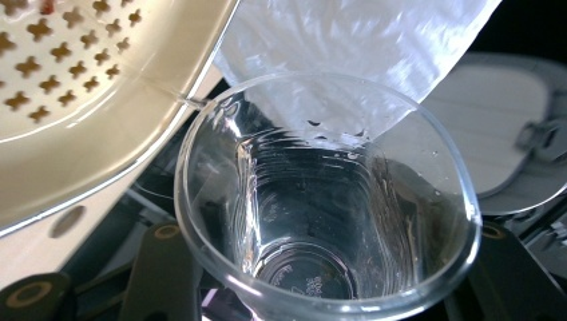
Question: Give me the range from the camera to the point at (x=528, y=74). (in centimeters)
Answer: 31.7 centimeters.

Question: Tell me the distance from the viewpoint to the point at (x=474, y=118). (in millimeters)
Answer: 327 millimeters.

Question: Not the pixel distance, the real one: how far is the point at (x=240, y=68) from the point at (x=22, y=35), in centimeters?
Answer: 14.2 centimeters.

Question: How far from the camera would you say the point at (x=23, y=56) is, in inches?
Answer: 7.3 inches.

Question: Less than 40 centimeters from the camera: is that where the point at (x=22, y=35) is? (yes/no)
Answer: Yes.

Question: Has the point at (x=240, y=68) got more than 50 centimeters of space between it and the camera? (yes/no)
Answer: No.

